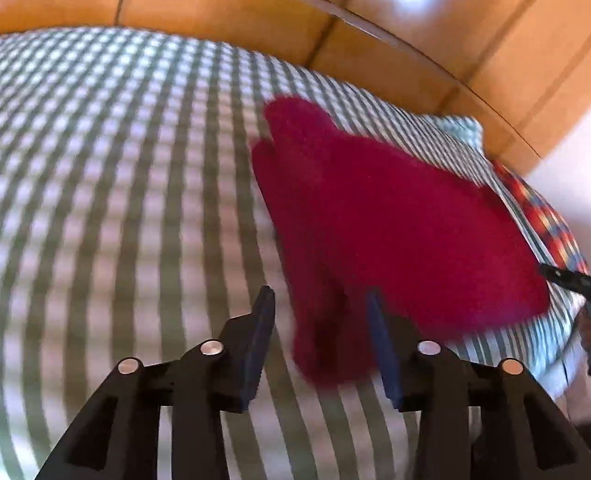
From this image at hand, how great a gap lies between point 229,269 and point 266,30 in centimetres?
45.6

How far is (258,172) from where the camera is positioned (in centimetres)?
25.9

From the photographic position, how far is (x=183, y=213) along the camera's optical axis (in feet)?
0.67

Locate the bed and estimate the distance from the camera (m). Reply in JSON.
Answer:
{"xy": [90, 193], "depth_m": 0.176}

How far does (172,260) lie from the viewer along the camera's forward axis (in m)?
0.18

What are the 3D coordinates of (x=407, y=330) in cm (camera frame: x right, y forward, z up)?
(3.7, 8.7, -3.1)

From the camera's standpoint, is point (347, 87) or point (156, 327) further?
point (347, 87)

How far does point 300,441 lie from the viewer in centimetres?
14.0

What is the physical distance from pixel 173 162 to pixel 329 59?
424 mm

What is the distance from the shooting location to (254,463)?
0.401 ft

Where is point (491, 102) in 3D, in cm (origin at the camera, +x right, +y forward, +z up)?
(56.3, 61.1, 39.5)

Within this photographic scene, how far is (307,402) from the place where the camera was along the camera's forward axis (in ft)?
0.52

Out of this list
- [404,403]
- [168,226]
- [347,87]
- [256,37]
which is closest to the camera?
[404,403]

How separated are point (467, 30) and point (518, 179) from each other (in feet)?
1.53

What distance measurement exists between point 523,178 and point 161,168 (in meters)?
1.42

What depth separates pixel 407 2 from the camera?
37.7 centimetres

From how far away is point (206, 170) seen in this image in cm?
23.8

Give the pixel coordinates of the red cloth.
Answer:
(396, 230)

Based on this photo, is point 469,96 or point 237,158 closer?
point 237,158
